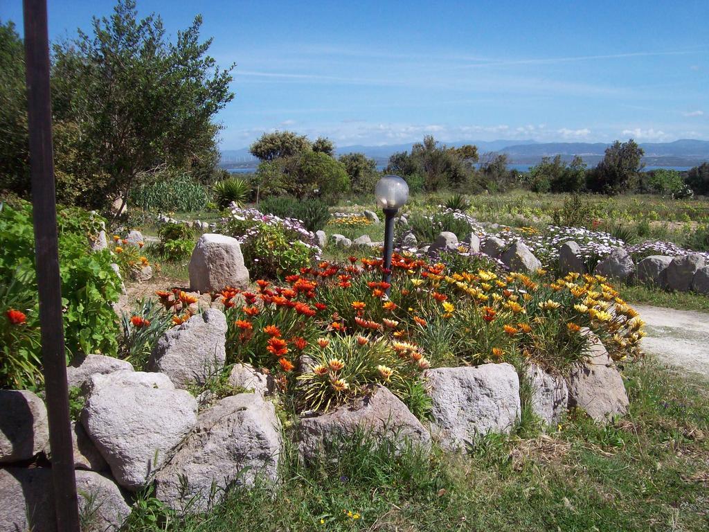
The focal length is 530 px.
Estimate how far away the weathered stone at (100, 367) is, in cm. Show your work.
Opposite edges: (67, 383), (130, 363)
Actual size ≈ 37.7 cm
Apparent size = √((130 − 67)² + (383 − 363)²) = 66 px
Distance = focal length × actual size ÷ apparent size = 530 × 37.7 ÷ 66 = 302.7 cm
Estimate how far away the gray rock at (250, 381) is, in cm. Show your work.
Opposite edges: (229, 372), (272, 385)
Actual size ≈ 29.6 cm
Apparent size = √((272 − 229)² + (385 − 372)²) = 45 px
Distance = focal length × actual size ÷ apparent size = 530 × 29.6 ÷ 45 = 348.6 cm
